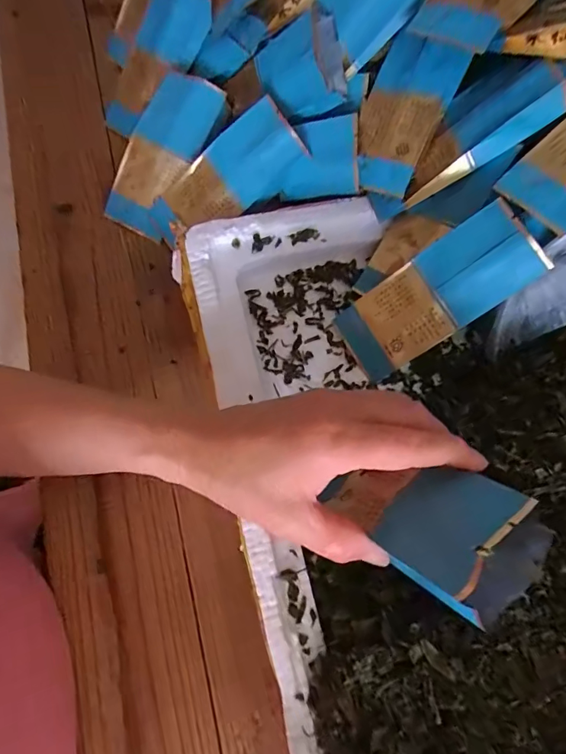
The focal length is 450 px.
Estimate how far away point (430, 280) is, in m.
0.290
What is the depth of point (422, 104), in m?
0.310
